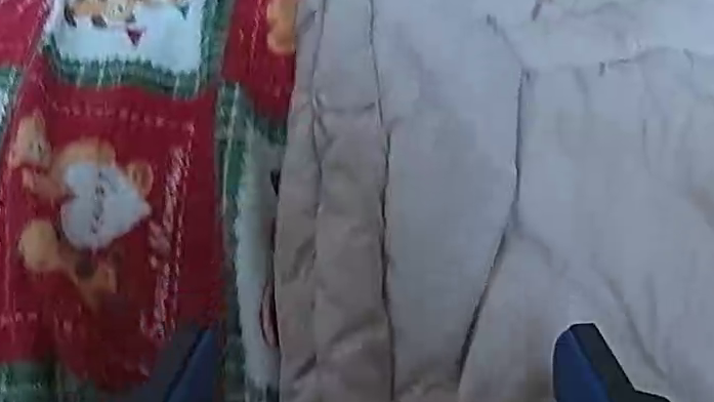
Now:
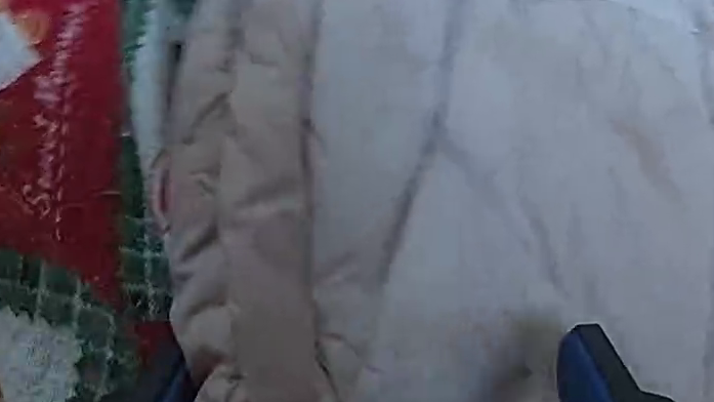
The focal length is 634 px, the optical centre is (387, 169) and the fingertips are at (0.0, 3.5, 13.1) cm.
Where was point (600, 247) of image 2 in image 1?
[673, 304]
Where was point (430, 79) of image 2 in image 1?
[502, 188]
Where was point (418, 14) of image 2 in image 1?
[485, 121]
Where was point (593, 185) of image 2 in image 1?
[665, 256]
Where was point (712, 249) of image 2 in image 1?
out of view
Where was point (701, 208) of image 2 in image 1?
out of view
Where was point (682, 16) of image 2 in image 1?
out of view
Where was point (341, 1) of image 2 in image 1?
[408, 130]
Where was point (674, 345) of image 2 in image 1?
out of view
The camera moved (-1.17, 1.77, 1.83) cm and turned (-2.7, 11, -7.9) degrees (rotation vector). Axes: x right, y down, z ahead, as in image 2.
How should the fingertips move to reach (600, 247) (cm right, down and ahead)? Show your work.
Match in image 1: (673, 304)
Lens distortion: too large to triangulate
Depth by eye: about 13.9 cm
Right of the camera: about 4.9 cm
Down from the camera: about 1.8 cm
From the fingertips = (right, down, depth) - fingertips = (4.9, 1.8, 13.9) - (0.0, 3.5, 13.1) = (4.9, -1.7, 0.8) cm
Is that point where the fingertips would close? maybe
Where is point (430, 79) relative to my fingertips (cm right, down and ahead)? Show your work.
Match in image 1: (502, 188)
Lens distortion: small
Corrected for the turn = (502, 188) rotated by (2.7, -11, 7.9) degrees = (378, 165)
Shift in y = 165 - 79 = 86 px
Pixels from centre = 165 - 169 = -4 px
Depth = (focal length * move down - pixels from centre * move ahead) / shift = (634 * 1.77 - (-4) * 1.83) / 86 = (1122.18 - (-7.32)) / 86 = 1129.5 / 86 = 13.1 cm
Right of the camera = (x - centre x) * depth / focal length = (430 - 387) * 13.1 / 634 = 0.9 cm
Down from the camera = (y - centre y) * depth / focal length = (79 - 169) * 13.1 / 634 = -1.9 cm
From the fingertips = (right, down, depth) - fingertips = (0.9, -1.9, 13.1) - (0.0, 3.5, 13.1) = (0.9, -5.4, 0.0) cm
Is that point where the fingertips would close? no
